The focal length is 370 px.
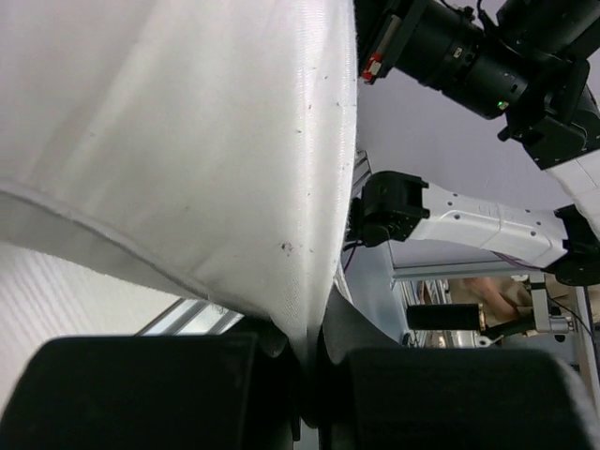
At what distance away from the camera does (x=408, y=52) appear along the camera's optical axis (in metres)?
0.288

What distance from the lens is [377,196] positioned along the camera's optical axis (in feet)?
1.519

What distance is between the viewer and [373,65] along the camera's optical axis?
0.937 ft

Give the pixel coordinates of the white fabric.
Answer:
(187, 141)

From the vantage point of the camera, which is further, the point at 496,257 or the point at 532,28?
the point at 496,257

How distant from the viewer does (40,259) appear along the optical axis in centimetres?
21.8

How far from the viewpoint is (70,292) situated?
0.232 metres

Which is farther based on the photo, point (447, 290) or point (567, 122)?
point (447, 290)

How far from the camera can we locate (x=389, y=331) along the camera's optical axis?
0.796 meters

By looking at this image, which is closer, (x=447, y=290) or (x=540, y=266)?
(x=540, y=266)

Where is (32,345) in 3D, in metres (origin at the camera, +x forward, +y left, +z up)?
(0.210, 0.158, -0.070)

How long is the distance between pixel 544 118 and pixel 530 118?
0.012 m

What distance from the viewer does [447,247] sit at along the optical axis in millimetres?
816

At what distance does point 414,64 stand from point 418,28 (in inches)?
1.03

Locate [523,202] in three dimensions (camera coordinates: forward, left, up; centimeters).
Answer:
(71.6, -43.2, 4.6)

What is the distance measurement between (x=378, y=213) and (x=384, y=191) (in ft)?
0.101

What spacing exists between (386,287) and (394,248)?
0.338 feet

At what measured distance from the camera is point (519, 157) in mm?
684
